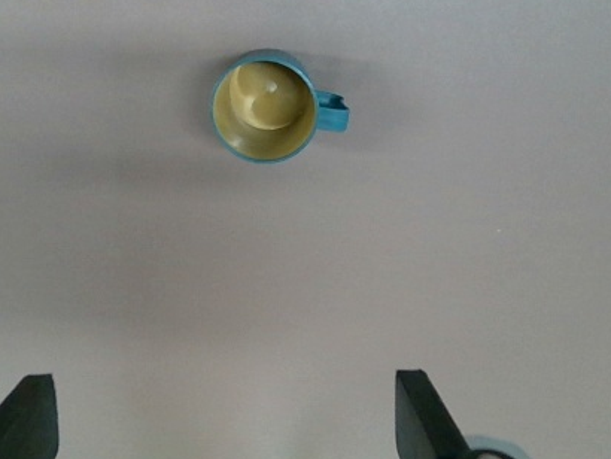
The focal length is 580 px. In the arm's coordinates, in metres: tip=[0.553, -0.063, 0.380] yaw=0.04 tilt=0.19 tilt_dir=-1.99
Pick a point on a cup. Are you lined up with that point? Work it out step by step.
Cup: pixel (268, 111)
Going straight down, the gripper lands at: (282, 121)
Error right in the image ≈ -0.013 m
Error up in the image ≈ 0.010 m
Image right, in the arm's axes = (cos(yaw), sin(yaw)) = (cos(0.04), sin(0.04)) = (0.999, 0.040)
Image up, in the arm's axes = (-sin(yaw), cos(yaw)) = (-0.040, 0.999)
Move = error right × image right + error up × image up = -0.013 × (0.999, 0.040) + 0.010 × (-0.040, 0.999) = (-0.013, 0.009) m
New position = tip + move = (0.553, -0.063) + (-0.013, 0.009) = (0.540, -0.054) m
Distance to move = √((-0.013)² + 0.009²) = 0.016 m
Lined up (within 0.02 m)? 0.016 < 0.02, so yes
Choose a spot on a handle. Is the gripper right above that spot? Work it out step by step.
Handle: pixel (331, 111)
Going straight down, the gripper lands at: (282, 121)
Error right in the image ≈ 0.041 m
Error up in the image ≈ 0.022 m
Image right, in the arm's axes = (cos(yaw), sin(yaw)) = (cos(0.04), sin(0.04)) = (0.999, 0.040)
Image up, in the arm's axes = (-sin(yaw), cos(yaw)) = (-0.040, 0.999)
Move = error right × image right + error up × image up = 0.041 × (0.999, 0.040) + 0.022 × (-0.040, 0.999) = (0.040, 0.024) m
New position = tip + move = (0.553, -0.063) + (0.040, 0.024) = (0.593, -0.039) m
Distance to move = √(0.040² + 0.024²) = 0.047 m
Lined up (within 0.02 m)? 0.047 ≥ 0.02, so no
